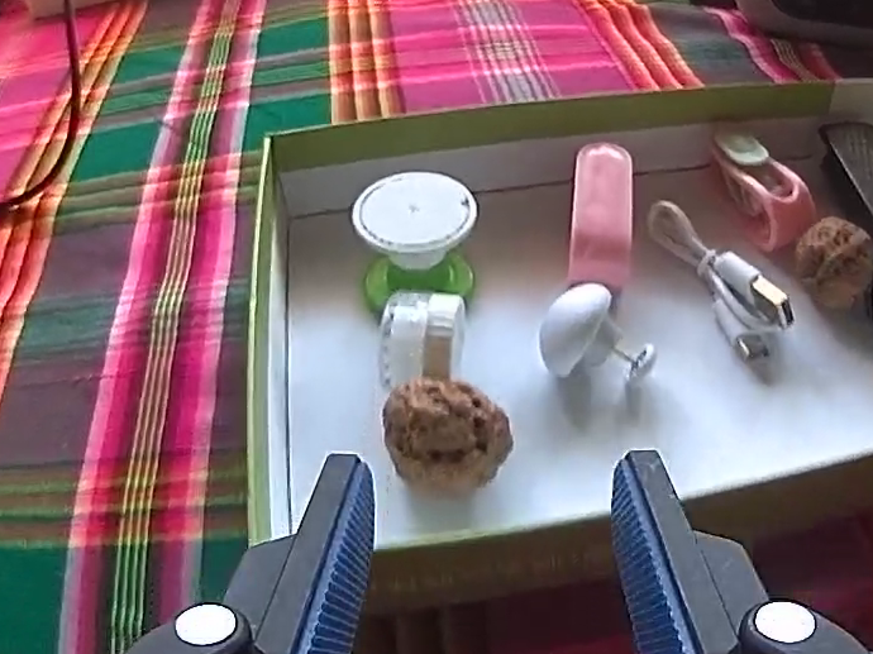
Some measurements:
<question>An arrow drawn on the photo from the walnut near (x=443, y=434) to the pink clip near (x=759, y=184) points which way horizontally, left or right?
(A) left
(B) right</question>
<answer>B</answer>
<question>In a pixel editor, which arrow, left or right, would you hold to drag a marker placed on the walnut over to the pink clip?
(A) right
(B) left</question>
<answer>A</answer>
